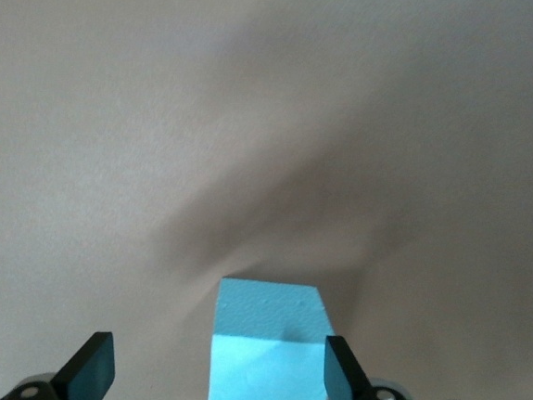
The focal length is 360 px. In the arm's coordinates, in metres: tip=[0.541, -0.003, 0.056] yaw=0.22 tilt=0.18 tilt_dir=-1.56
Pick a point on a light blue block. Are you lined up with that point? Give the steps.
Light blue block: pixel (272, 326)
Going straight down, the gripper lands at: (220, 347)
Gap right in the image ≈ 0.025 m
Gap up in the image ≈ 0.005 m
Image right, in the arm's axes = (cos(yaw), sin(yaw)) = (cos(0.22), sin(0.22)) = (0.976, 0.218)
Image up, in the arm's axes = (-sin(yaw), cos(yaw)) = (-0.218, 0.976)
Move = gap right × image right + gap up × image up = 0.025 × (0.976, 0.218) + 0.005 × (-0.218, 0.976) = (0.023, 0.010) m
Target = tip + move = (0.541, -0.003) + (0.023, 0.010) = (0.564, 0.007) m
Distance to move = √(0.023² + 0.010²) = 0.025 m
Lined up (within 0.02 m)? 0.025 ≥ 0.02, so no
